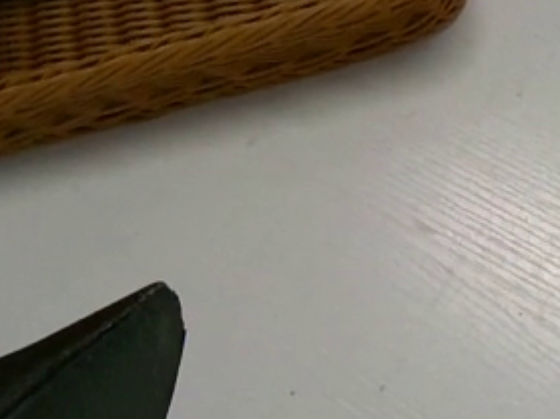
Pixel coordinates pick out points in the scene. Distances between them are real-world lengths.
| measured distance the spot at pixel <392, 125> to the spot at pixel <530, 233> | 9 cm |
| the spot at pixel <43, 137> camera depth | 44 cm |
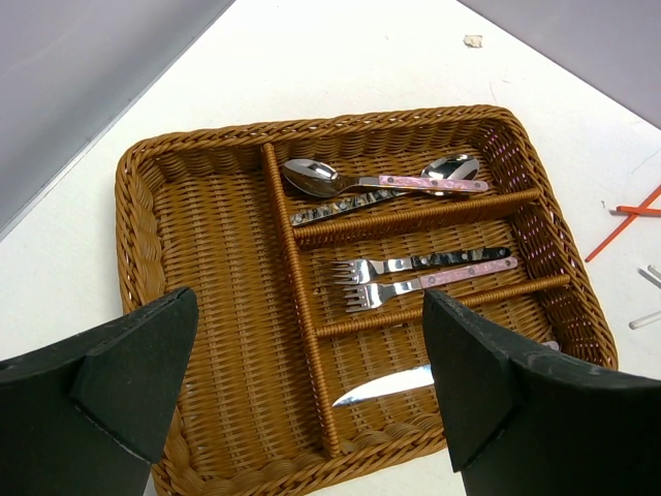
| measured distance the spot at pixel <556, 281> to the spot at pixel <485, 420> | 33 cm |
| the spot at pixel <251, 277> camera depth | 37 cm |
